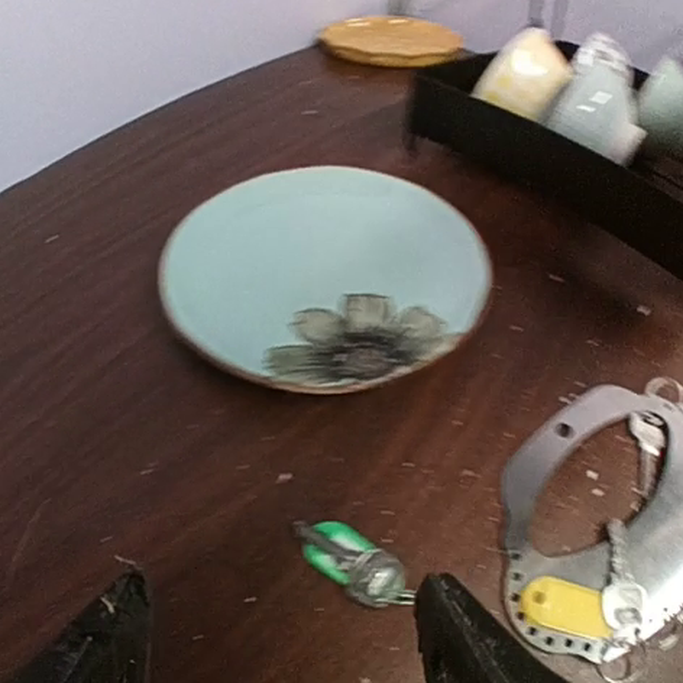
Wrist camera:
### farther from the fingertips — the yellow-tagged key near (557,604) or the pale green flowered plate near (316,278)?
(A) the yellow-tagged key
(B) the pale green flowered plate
B

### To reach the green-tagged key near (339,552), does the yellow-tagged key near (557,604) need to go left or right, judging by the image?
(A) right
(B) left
B

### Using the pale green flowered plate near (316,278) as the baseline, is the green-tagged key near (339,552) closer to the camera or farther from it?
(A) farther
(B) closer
B

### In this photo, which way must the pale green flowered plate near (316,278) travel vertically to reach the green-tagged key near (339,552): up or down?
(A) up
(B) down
B

